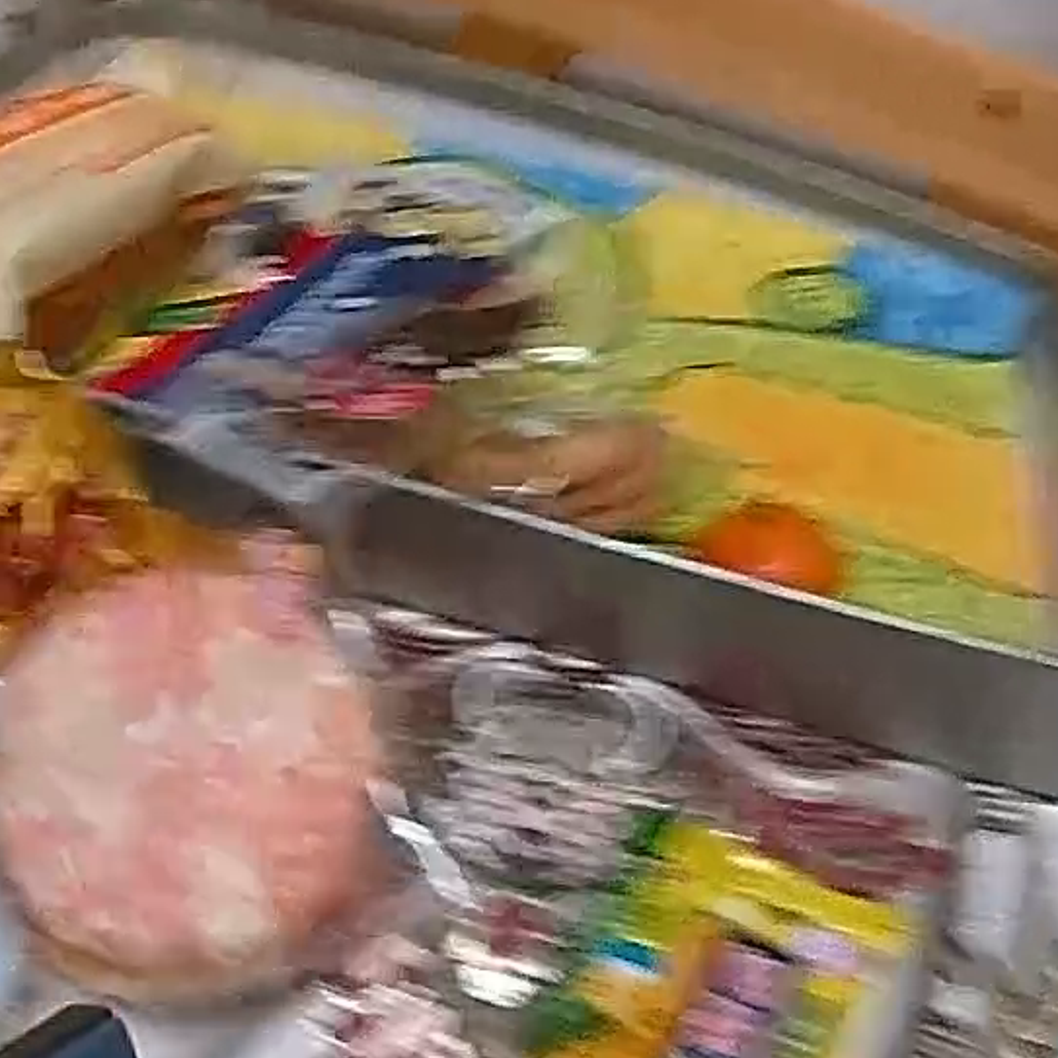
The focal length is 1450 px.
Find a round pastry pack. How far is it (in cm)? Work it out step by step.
Location: (178, 809)
Opposite edges: (173, 995), (182, 568)
Apparent span = √((182 - 173)² + (995 - 568)²) = 427 px
Actual span ≈ 7.3 cm
Depth = focal length · actual span / apparent span = 1450 · 7.3 / 427 = 24.8 cm
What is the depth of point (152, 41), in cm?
47.5
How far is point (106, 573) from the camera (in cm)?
27.3
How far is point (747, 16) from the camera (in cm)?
48.5
